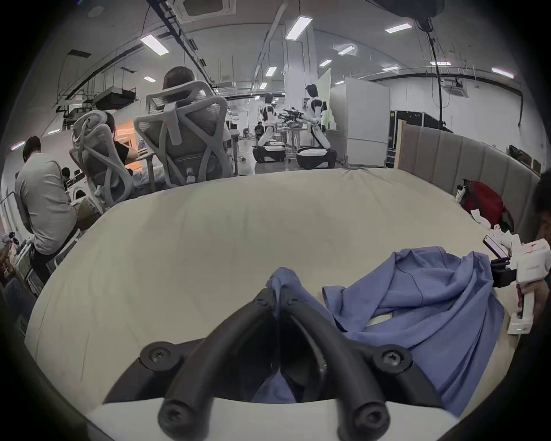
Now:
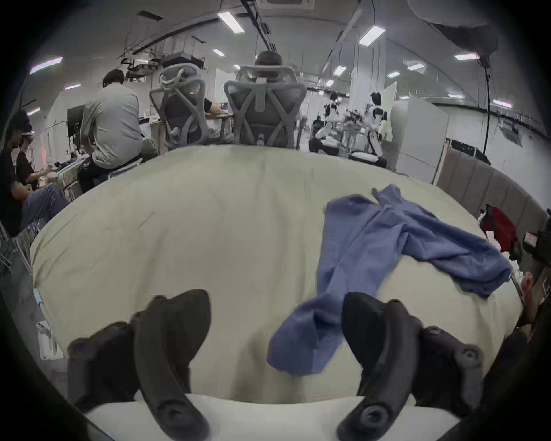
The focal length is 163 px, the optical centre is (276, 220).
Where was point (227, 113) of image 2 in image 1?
[148, 152]
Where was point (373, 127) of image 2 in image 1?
[315, 121]
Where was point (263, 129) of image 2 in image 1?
[190, 162]
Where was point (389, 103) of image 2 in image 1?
[326, 92]
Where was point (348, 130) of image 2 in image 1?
[290, 129]
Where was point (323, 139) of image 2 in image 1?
[267, 145]
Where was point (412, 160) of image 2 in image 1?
[362, 142]
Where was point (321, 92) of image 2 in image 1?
[257, 97]
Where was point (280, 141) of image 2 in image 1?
[213, 170]
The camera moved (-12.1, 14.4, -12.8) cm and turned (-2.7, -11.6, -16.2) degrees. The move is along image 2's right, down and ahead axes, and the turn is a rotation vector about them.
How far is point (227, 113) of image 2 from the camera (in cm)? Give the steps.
Same point in image 1: (148, 152)
Lens distortion: too large to triangulate
Depth ≈ 116.0 cm
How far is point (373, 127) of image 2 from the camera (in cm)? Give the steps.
Same point in image 1: (315, 121)
Lens distortion: too large to triangulate
Depth ≈ 214.6 cm
